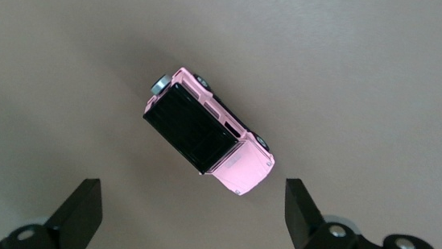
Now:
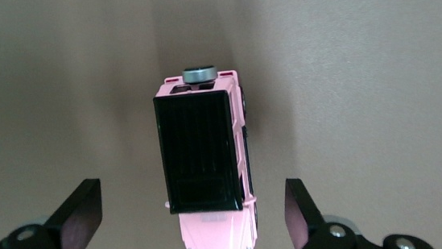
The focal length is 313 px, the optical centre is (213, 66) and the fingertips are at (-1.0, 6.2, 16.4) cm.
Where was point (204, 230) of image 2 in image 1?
[235, 173]
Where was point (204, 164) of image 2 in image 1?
[198, 131]
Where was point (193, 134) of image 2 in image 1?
[179, 119]
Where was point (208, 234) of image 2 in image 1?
[239, 174]
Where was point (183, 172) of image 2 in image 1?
[190, 145]
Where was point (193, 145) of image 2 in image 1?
[183, 125]
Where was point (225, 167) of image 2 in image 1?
[210, 124]
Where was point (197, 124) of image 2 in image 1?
[176, 112]
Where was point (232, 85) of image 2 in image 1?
[182, 76]
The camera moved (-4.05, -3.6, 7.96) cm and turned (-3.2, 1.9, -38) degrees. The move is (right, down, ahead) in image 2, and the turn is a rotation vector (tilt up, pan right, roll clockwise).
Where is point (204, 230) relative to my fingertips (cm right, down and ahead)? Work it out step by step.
Same point in image 1: (235, 173)
Lens distortion: small
Corrected for the turn = (235, 173) rotated by (3.2, -1.9, 38) degrees = (161, 143)
Shift in y = 143 - 230 = -87 px
Pixels from centre = 143 - 66 = 77 px
Depth = (focal length × move down - pixels from centre × move ahead) / shift = (313 × (-3.6) - 77 × 7.96) / (-87) = (-1126.8 - 612.92) / (-87) = -1739.72 / (-87) = 20.0 cm
Right of the camera = (x - centre x) × depth / focal length = (204 - 213) × 20.0 / 313 = -0.6 cm
Down from the camera = (y - centre y) × depth / focal length = (230 - 66) × 20.0 / 313 = 10.5 cm
From the fingertips = (right, down, depth) - fingertips = (-0.6, 10.5, 20.0) - (-1.0, 6.2, 16.4) = (0.4, 4.3, 3.6) cm
Between the fingers? no
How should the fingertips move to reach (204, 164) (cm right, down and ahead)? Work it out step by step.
Same point in image 1: (198, 131)
Lens distortion: small
Corrected for the turn = (198, 131) rotated by (3.2, -1.9, 38) degrees = (157, 88)
Shift in y = 88 - 164 = -76 px
Pixels from centre = 88 - 66 = 22 px
Depth = (focal length × move down - pixels from centre × move ahead) / shift = (313 × (-3.6) - 22 × 7.96) / (-76) = (-1126.8 - 175.12) / (-76) = -1301.92 / (-76) = 17.1 cm
Right of the camera = (x - centre x) × depth / focal length = (204 - 213) × 17.1 / 313 = -0.5 cm
Down from the camera = (y - centre y) × depth / focal length = (164 - 66) × 17.1 / 313 = 5.4 cm
From the fingertips = (right, down, depth) - fingertips = (-0.5, 5.4, 17.1) - (-1.0, 6.2, 16.4) = (0.5, -0.8, 0.7) cm
Between the fingers? maybe
